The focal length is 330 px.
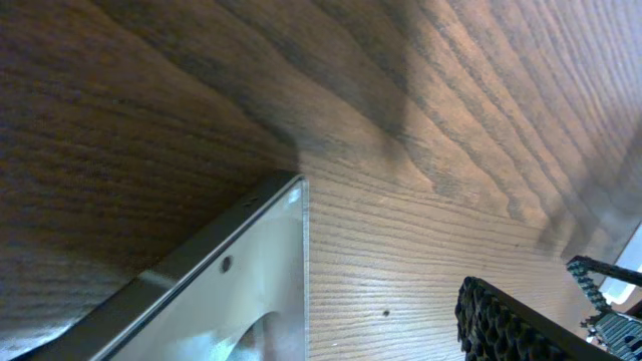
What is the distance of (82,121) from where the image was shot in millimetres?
70

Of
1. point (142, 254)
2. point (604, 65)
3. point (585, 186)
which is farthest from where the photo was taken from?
point (585, 186)

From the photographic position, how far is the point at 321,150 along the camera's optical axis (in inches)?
4.21

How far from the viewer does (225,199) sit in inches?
3.74

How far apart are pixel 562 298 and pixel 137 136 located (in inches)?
18.05

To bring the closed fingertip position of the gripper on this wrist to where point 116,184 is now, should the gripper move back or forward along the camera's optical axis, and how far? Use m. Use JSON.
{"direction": "back", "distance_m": 0.017}

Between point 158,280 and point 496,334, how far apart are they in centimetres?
8.3

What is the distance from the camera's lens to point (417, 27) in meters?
0.11

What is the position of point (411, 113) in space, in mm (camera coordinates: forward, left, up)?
(122, -33, 25)

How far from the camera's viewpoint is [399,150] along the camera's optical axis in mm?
127

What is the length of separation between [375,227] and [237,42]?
0.09 metres

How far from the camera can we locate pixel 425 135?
5.18 inches

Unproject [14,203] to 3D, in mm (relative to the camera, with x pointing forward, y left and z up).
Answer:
(69, 66, -5)

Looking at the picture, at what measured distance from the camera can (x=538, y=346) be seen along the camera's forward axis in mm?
66

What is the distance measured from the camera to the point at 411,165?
0.13 metres

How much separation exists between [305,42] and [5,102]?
6.7 centimetres

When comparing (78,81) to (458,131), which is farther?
(458,131)

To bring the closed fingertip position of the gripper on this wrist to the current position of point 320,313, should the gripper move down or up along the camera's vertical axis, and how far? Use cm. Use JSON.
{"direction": "down", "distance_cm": 2.3}

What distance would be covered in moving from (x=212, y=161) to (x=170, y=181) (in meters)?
0.01

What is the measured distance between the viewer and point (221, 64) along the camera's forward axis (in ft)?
0.26

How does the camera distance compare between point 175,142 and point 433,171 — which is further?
point 433,171

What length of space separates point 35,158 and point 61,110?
12 millimetres

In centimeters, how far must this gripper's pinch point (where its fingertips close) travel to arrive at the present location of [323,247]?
3.1

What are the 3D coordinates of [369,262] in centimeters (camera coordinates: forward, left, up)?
(14.4, -2.0, -3.6)

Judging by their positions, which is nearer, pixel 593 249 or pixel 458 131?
pixel 458 131

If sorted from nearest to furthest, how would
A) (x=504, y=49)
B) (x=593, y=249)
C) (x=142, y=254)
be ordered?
(x=142, y=254)
(x=504, y=49)
(x=593, y=249)

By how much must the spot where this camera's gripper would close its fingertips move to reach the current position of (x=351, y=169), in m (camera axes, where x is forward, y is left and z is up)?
(0.022, -0.011, 0.038)
